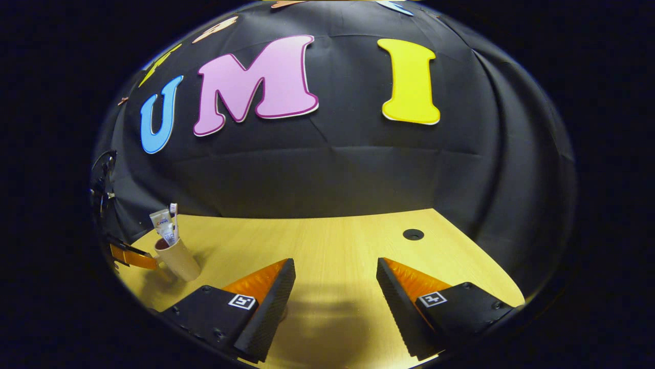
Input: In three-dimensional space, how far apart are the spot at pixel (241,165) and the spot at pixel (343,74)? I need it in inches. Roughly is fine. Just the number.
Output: 14
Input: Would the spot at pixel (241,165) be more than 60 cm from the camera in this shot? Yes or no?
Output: no
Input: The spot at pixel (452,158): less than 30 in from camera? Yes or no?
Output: yes
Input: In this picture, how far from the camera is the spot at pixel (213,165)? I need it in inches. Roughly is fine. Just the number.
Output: 15
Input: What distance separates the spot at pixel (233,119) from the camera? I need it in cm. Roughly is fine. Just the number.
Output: 33
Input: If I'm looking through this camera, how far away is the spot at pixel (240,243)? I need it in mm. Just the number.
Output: 354
